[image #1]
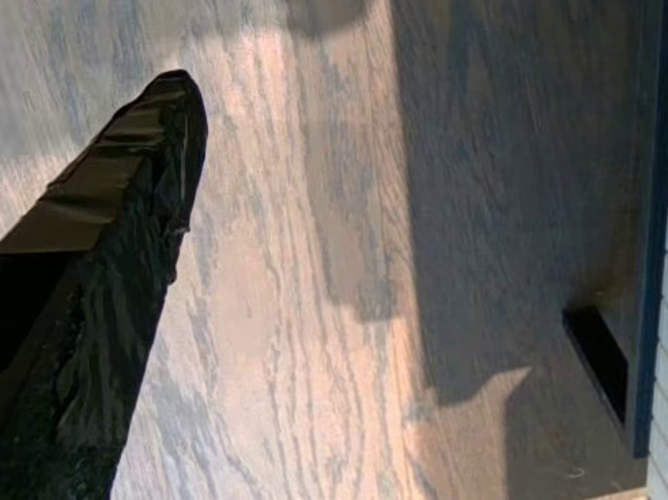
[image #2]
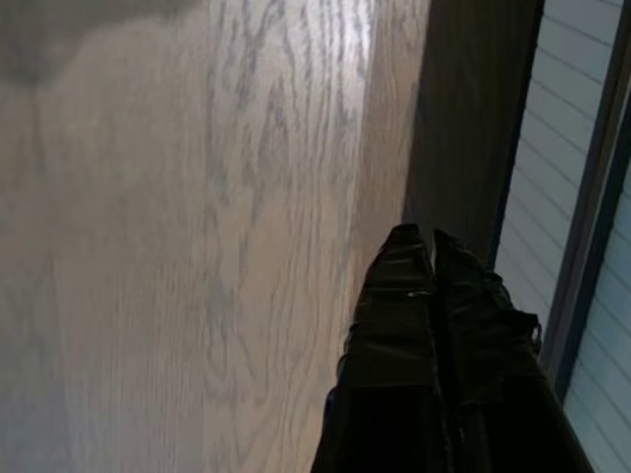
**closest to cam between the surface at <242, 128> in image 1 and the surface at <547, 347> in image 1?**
The surface at <242, 128> in image 1

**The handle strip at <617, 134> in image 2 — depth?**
15.5 inches

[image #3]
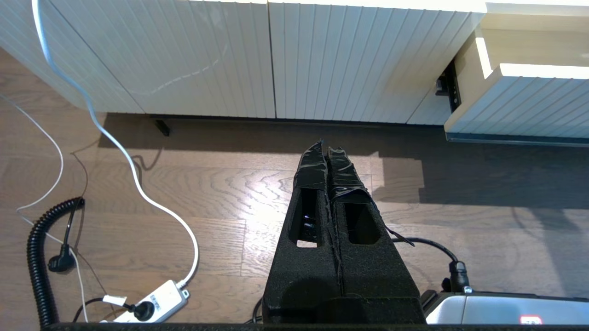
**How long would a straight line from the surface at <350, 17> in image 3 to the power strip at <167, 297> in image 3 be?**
25.1 inches

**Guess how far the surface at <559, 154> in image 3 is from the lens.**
31.9 inches

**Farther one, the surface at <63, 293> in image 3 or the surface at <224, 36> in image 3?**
The surface at <63, 293> in image 3

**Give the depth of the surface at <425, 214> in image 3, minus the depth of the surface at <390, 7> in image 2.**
4.7 inches

